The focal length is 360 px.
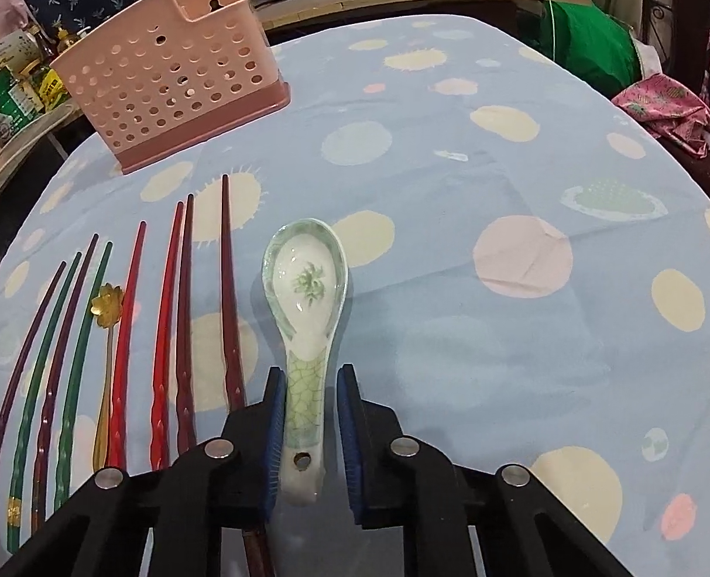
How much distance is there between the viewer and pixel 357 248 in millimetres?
174

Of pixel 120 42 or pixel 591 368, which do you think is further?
pixel 120 42

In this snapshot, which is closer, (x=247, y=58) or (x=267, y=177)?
(x=267, y=177)

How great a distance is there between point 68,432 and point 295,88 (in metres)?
0.337

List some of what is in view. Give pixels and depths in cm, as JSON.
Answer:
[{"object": "white-and-green ceramic spoon", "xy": [307, 306], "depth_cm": 14.7}]

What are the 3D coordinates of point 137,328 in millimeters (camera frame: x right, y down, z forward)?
(-121, 22, 176)

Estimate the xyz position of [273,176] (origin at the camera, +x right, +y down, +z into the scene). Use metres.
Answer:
(-0.052, -0.073, 0.224)

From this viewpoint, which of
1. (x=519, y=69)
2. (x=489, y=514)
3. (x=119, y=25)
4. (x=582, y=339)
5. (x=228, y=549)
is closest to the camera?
(x=489, y=514)

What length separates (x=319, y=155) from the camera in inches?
8.86

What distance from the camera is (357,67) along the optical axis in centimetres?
31.1

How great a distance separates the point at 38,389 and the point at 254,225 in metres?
0.186

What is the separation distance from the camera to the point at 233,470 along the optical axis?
7.1 cm

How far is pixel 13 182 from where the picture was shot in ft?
1.418

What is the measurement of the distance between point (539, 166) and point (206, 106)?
0.863 feet

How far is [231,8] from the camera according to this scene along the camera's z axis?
0.676ft

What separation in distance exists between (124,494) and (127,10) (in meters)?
0.311

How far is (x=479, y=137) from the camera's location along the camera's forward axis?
0.205 metres

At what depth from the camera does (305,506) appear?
0.112m
